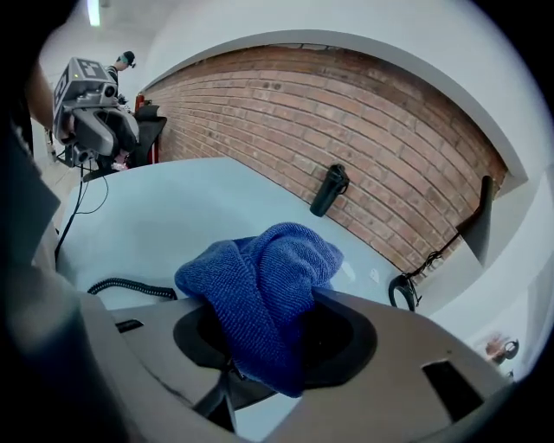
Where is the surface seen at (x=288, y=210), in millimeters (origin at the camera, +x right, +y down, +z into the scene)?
(41, -36, 478)

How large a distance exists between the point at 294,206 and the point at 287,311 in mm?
461

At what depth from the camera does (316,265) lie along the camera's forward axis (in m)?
0.106

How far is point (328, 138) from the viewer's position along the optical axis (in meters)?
0.446

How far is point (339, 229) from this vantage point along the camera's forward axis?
1.673ft

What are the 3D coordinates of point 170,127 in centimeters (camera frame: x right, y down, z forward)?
(-126.5, -110.5, 109.7)

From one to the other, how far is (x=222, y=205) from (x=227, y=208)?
18 millimetres

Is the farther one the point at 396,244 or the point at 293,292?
the point at 396,244

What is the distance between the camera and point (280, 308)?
81 mm

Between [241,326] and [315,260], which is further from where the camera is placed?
[315,260]

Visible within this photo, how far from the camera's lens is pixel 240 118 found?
618mm

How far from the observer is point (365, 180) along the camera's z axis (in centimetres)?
43.0

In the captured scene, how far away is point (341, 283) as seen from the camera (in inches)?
11.71

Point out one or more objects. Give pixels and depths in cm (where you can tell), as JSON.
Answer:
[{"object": "cord", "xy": [130, 287]}, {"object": "cloth", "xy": [260, 285], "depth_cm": 9.0}]

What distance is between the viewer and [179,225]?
0.259 m

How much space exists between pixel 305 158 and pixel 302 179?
9.2 cm

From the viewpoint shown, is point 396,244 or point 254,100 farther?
point 254,100

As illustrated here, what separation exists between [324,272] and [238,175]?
571 mm
